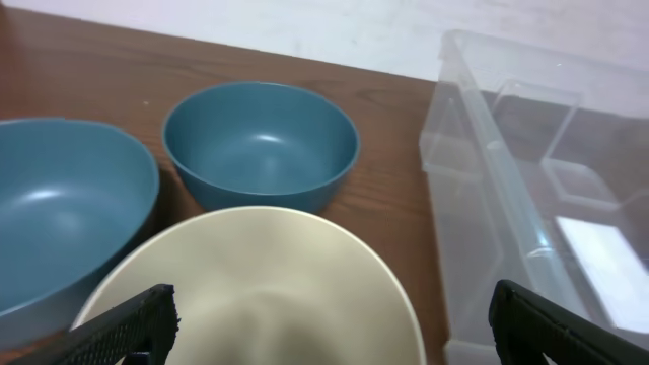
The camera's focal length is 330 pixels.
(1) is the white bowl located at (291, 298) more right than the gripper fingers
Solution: No
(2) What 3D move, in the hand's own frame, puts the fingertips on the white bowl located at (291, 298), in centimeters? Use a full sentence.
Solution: The TCP reaches the white bowl located at (291, 298) after a tool-frame translation of 3 cm to the left, 11 cm down and 11 cm forward.
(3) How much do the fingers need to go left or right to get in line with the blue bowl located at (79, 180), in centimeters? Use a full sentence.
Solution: For the fingers to line up with the blue bowl located at (79, 180), the hand should shift 21 cm to the left.
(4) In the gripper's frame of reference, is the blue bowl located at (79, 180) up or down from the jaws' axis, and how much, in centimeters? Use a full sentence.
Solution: The gripper's vertical error to the blue bowl located at (79, 180), expressed in its own frame, is 5 cm down.
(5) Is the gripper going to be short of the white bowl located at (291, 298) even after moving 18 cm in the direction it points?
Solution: No
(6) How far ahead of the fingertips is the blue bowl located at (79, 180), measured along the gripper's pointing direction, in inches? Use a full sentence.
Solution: For the fingertips to be even with the blue bowl located at (79, 180), the arm must advance 7 in.
